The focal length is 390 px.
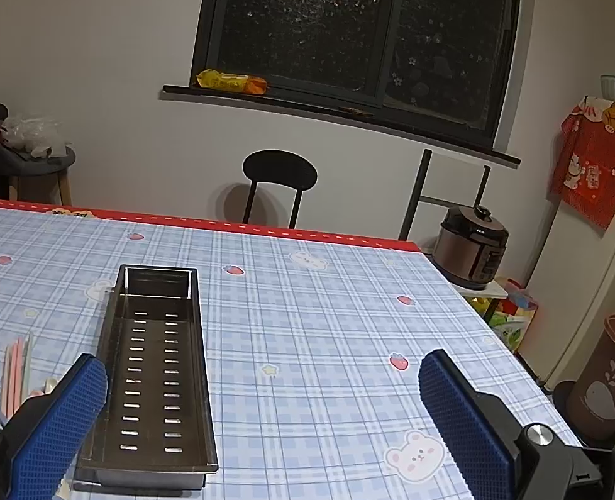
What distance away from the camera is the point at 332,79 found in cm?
144.3

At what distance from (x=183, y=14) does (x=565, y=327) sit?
205.8 centimetres

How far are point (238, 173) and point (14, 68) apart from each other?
0.985 m

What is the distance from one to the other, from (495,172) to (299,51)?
103.4 centimetres

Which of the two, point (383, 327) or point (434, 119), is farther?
point (434, 119)

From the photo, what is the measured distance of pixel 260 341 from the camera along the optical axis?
43.6 centimetres

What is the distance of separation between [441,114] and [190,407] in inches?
65.96

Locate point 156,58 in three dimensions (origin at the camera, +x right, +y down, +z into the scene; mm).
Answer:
(-512, -674, 1159)

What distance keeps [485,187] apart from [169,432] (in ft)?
5.645

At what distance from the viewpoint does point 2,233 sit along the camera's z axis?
1.606ft

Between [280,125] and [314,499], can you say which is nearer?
[314,499]

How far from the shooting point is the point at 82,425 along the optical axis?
0.080m

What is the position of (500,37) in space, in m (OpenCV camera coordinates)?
(0.970, -1.004, 1.499)

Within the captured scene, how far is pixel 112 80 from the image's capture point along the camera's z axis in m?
1.149

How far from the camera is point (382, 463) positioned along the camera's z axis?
31.0cm

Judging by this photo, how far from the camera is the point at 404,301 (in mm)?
589

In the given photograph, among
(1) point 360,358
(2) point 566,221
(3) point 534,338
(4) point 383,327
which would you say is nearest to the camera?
(1) point 360,358

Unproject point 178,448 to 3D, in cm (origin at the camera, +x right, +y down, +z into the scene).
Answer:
(-10.3, 16.6, 27.9)

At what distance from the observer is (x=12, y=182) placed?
964 mm

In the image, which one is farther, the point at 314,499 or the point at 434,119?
the point at 434,119

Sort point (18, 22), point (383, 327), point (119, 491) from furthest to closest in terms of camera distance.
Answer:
1. point (18, 22)
2. point (383, 327)
3. point (119, 491)

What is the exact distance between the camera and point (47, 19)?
0.975 metres

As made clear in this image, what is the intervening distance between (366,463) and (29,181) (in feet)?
4.374
